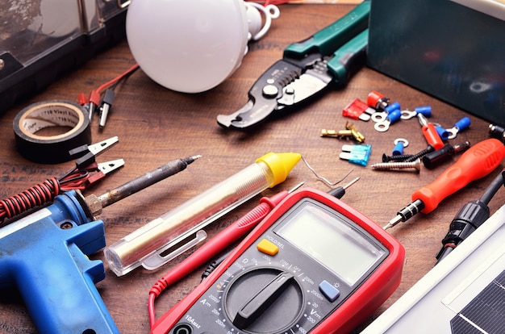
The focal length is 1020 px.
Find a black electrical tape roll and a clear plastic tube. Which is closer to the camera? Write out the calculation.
Black electrical tape roll: at (51, 119), depth ≈ 73.0 cm
Clear plastic tube: at (196, 216), depth ≈ 66.1 cm
Comparison: 66.1 < 73.0
Answer: clear plastic tube
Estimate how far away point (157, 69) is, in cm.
74.7
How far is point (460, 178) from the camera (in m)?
0.686
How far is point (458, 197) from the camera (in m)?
0.691
